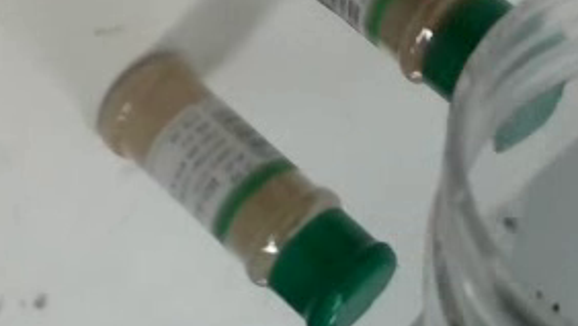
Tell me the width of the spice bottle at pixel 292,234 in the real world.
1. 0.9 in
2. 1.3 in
2
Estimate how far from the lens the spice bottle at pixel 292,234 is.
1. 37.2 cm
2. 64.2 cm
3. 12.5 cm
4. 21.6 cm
1
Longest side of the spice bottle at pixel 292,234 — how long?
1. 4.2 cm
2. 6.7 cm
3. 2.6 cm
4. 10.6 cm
4
